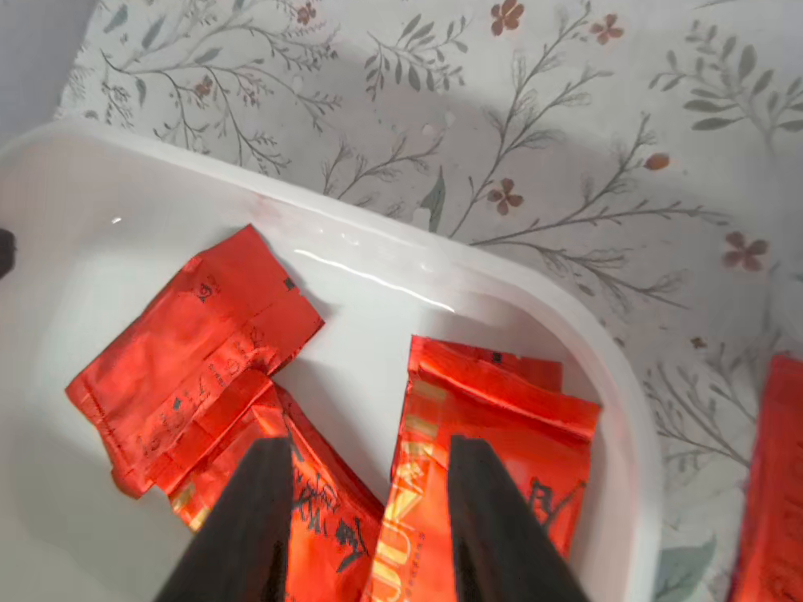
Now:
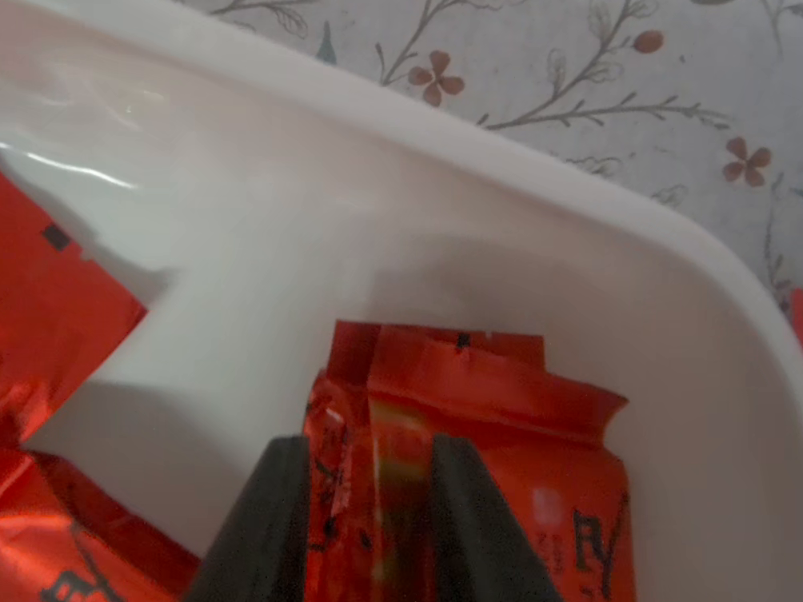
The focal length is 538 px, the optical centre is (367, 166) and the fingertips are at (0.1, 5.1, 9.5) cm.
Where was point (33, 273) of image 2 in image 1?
[278, 298]
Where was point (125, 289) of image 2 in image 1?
[315, 311]
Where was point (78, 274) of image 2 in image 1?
[296, 301]
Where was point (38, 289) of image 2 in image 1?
[280, 306]
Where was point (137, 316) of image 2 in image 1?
[319, 324]
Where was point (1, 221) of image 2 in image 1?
[268, 274]
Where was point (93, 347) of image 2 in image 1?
[299, 337]
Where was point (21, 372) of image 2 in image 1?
[271, 342]
